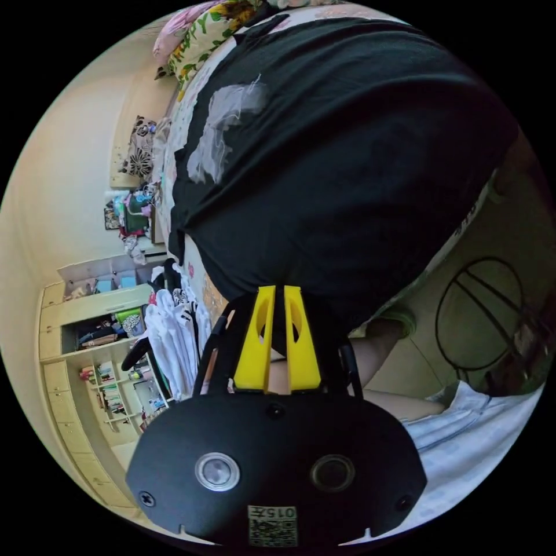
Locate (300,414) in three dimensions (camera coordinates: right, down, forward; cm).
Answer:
(0.7, 4.4, 4.4)

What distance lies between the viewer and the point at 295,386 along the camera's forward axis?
6.0 cm

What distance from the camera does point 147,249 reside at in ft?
5.412

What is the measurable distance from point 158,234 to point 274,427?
221.8 centimetres

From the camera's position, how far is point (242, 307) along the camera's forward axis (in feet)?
0.328

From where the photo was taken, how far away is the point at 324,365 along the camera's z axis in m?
0.067

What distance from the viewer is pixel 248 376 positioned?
62mm

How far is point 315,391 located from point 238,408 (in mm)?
32

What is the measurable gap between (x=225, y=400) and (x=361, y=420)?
0.049 meters

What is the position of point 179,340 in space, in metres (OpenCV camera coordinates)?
(-0.262, 0.147, 0.360)

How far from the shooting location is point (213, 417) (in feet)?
0.137

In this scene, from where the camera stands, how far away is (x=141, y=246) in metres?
1.620

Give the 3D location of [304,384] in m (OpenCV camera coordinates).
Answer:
(0.011, 0.042, 0.060)

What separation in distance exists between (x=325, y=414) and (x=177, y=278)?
59.0 centimetres

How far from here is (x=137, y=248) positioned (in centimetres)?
159.8

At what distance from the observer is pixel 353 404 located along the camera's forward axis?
0.046 meters
